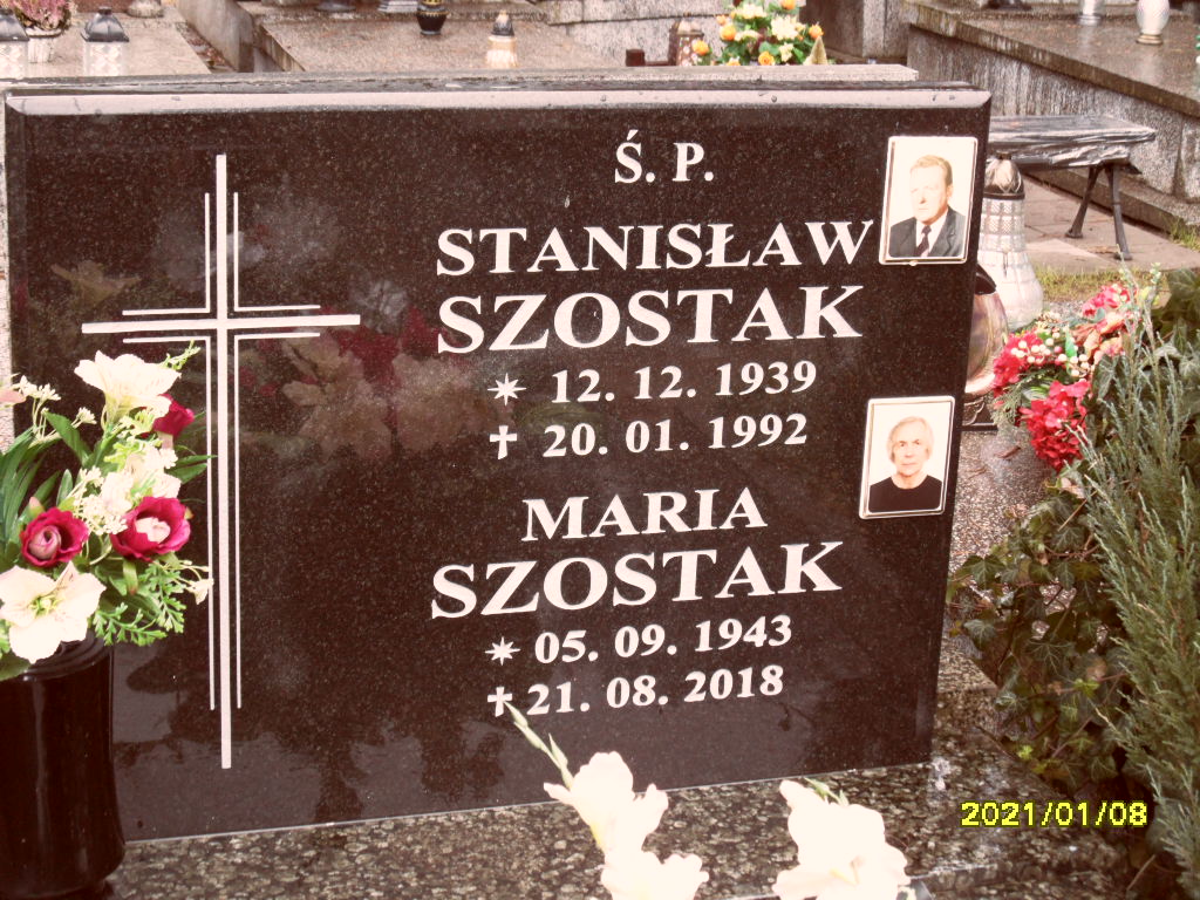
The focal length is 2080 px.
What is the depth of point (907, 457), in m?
1.982
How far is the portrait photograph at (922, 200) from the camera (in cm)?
191.8
